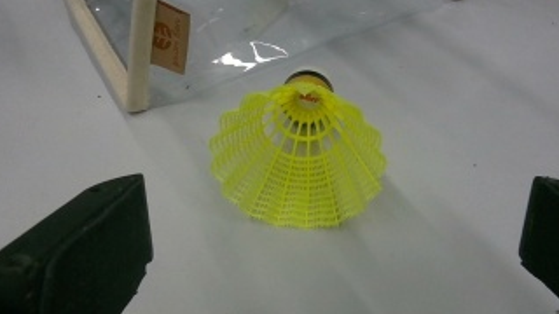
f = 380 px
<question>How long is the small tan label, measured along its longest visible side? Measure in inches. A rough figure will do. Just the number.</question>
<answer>1</answer>
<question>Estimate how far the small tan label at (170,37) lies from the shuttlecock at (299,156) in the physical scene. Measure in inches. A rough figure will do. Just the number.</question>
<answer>3</answer>
